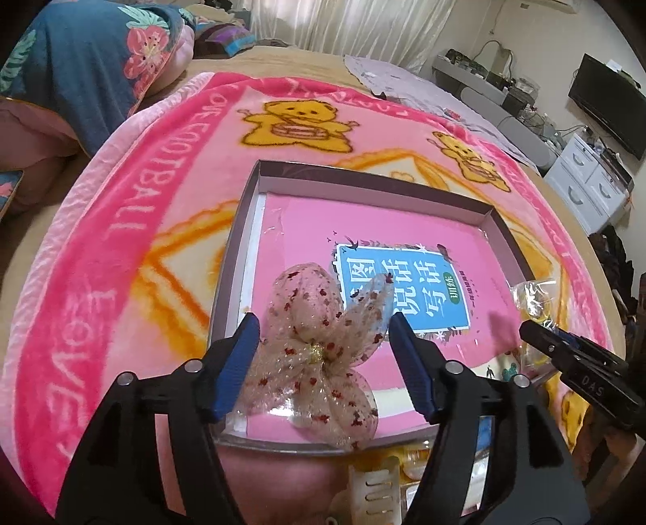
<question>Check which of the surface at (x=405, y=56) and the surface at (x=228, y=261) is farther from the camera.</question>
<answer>Of the surface at (x=405, y=56) and the surface at (x=228, y=261), the one farther from the camera is the surface at (x=405, y=56).</answer>
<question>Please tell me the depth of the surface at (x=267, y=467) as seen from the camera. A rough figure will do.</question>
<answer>The camera's distance to the surface at (x=267, y=467) comes out to 11 centimetres.</answer>
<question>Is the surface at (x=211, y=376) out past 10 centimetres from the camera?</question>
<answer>no</answer>
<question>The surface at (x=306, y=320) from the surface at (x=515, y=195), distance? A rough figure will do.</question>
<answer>In the real scene, the surface at (x=306, y=320) and the surface at (x=515, y=195) are separated by 55 centimetres, point to point.</answer>
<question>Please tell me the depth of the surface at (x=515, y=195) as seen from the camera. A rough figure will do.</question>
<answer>The surface at (x=515, y=195) has a depth from the camera of 42 centimetres.</answer>
